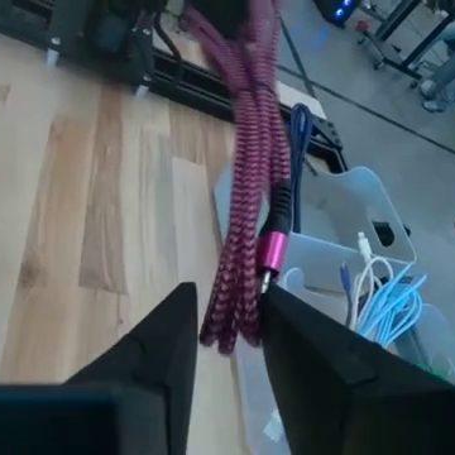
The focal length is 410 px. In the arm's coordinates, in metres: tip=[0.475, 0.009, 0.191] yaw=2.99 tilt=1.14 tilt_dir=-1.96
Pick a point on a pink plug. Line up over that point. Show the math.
Pink plug: at (272, 258)
Going straight down, the gripper lands at: (230, 297)
Gap right in the picture: about 0.004 m
Gap up in the picture: about 0.005 m
Picture right, in the arm's axes = (cos(yaw), sin(yaw)) = (cos(2.99), sin(2.99)) = (-0.989, 0.151)
Picture up, in the arm's axes = (-sin(yaw), cos(yaw)) = (-0.151, -0.989)
Move = gap right * picture right + gap up * picture up = 0.004 * (-0.989, 0.151) + 0.005 * (-0.151, -0.989) = (-0.005, -0.004) m
Goal = tip + move = (0.475, 0.009) + (-0.005, -0.004) = (0.470, 0.005) m
Length of the move = sqrt((-0.005)^2 + (-0.004)^2) = 0.006 m
Lined up to begin with (within 0.02 m)? 0.006 < 0.02, so yes
